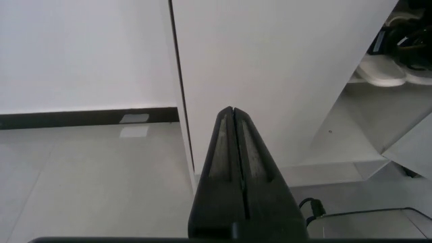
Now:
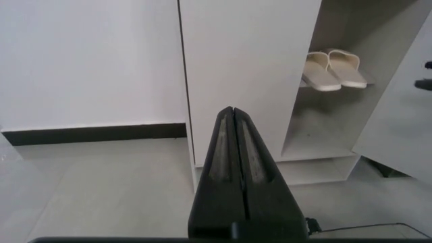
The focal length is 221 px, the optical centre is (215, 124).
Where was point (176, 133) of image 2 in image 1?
[171, 118]
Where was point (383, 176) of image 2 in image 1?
[408, 176]
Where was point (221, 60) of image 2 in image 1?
[236, 55]
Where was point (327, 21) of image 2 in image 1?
out of view
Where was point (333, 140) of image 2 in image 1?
[360, 138]
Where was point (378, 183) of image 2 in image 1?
[400, 183]
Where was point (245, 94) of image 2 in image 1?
[265, 99]
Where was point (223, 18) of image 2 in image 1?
out of view
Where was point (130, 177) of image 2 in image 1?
[120, 174]
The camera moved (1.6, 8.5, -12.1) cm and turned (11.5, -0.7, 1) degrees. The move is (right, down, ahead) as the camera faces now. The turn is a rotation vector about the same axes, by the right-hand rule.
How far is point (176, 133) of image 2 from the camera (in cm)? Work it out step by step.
In image 1: (171, 118)
Lens distortion: small
Without the rotation = (171, 118) rotated by (-11.5, 0.7, -1) degrees = (173, 163)
Disparity in y = 163 - 133 = 30 px
Pixels from centre = 163 - 124 = 39 px
Depth = (focal length * move down - pixels from centre * move ahead) / disparity = (221 * 8.5 - 39 * (-12.1)) / 30 = (1878.5 - (-471.9)) / 30 = 2350.4 / 30 = 78.3 cm
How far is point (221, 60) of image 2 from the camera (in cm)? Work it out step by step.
In image 1: (236, 55)
Lens distortion: small
Without the rotation = (236, 55) rotated by (-11.5, 0.7, -1) degrees = (237, 101)
Disparity in y = 101 - 60 = 41 px
Pixels from centre = 101 - 124 = -23 px
Depth = (focal length * move down - pixels from centre * move ahead) / disparity = (221 * 8.5 - (-23) * (-12.1)) / 41 = (1878.5 - 278.3) / 41 = 1600.2 / 41 = 39.0 cm
